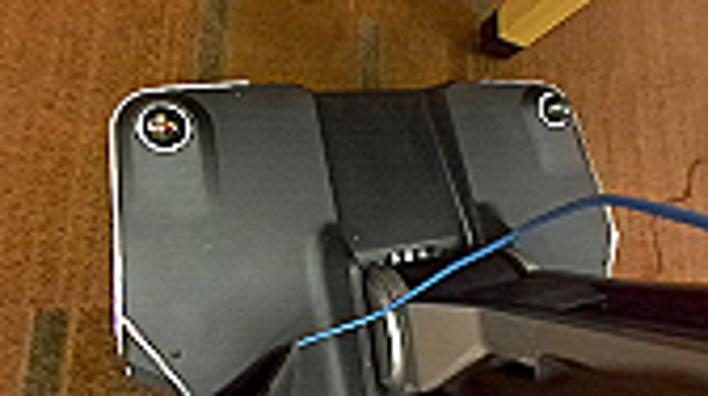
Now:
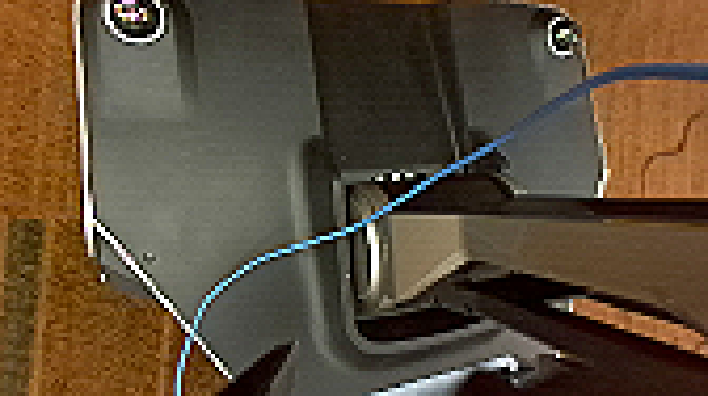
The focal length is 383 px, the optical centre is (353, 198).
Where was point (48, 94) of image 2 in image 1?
[77, 190]
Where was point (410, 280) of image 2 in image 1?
[432, 372]
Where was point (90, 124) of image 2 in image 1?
[123, 230]
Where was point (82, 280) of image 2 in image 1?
[103, 368]
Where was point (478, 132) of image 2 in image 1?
[484, 206]
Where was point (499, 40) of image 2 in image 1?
[495, 117]
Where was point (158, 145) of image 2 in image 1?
[183, 243]
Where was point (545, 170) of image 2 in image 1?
[553, 237]
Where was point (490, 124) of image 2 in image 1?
[495, 196]
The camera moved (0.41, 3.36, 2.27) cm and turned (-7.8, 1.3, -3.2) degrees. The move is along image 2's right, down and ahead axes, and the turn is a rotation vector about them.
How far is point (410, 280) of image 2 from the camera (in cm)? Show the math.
Match in image 1: (432, 372)
Lens distortion: small
Corrected for the turn = (432, 372) rotated by (7.8, -1.3, 3.2) degrees = (411, 315)
Disparity in y = 315 - 280 = 35 px
Pixels from centre = 315 - 198 = 117 px
Depth = (focal length * move down - pixels from centre * move ahead) / disparity = (383 * 3.36 - 117 * 2.27) / 35 = (1286.88 - 265.59) / 35 = 1021.29 / 35 = 29.2 cm
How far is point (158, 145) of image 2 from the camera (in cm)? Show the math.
Match in image 1: (183, 243)
Lens distortion: small
Corrected for the turn = (183, 243) rotated by (7.8, -1.3, 3.2) degrees = (173, 181)
Disparity in y = 181 - 145 = 36 px
Pixels from centre = 181 - 198 = -17 px
Depth = (focal length * move down - pixels from centre * move ahead) / disparity = (383 * 3.36 - (-17) * 2.27) / 36 = (1286.88 - (-38.59)) / 36 = 1325.47 / 36 = 36.8 cm
